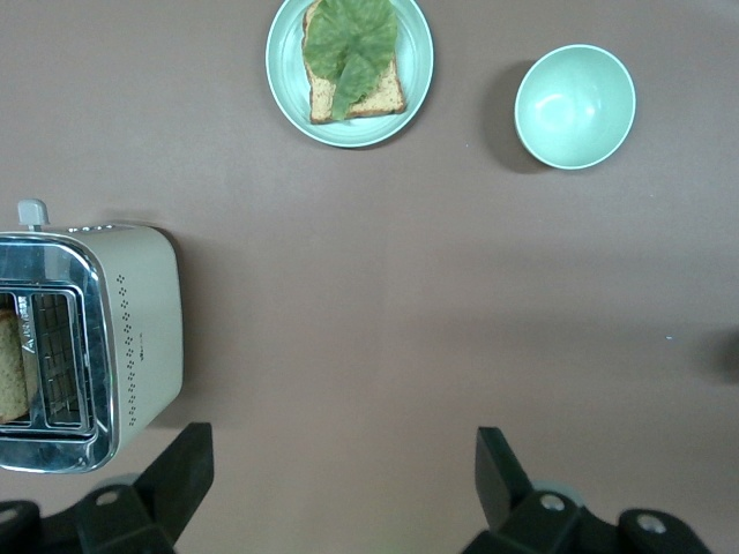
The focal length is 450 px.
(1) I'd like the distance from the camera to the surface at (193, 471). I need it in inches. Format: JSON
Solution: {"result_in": 5.3}
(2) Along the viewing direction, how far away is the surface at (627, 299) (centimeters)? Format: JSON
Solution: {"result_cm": 59.3}
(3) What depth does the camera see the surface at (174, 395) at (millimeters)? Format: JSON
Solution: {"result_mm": 594}
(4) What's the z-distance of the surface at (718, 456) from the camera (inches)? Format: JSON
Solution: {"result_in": 24.8}
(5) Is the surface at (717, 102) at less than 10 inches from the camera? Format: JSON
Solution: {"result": false}
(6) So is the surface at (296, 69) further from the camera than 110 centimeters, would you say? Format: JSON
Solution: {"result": false}
